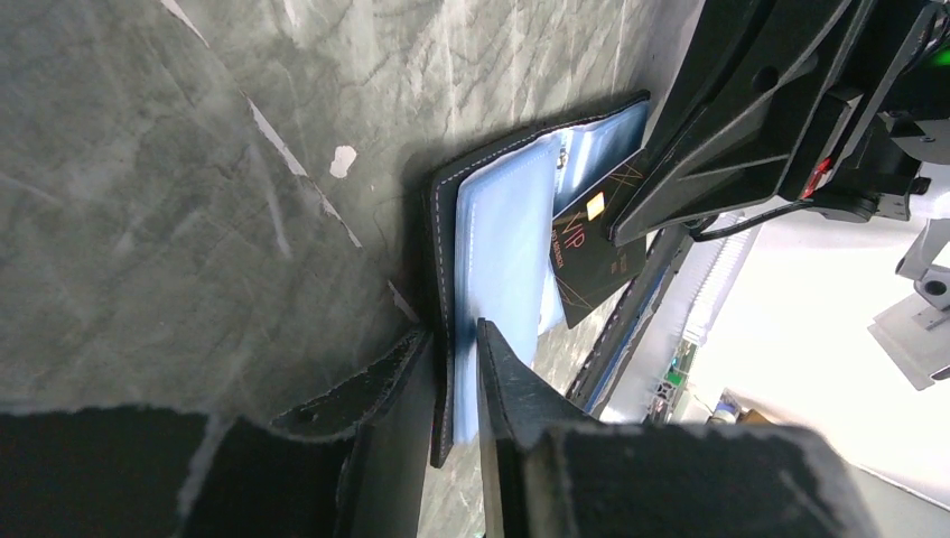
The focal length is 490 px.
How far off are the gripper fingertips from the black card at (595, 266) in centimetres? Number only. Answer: 9.6
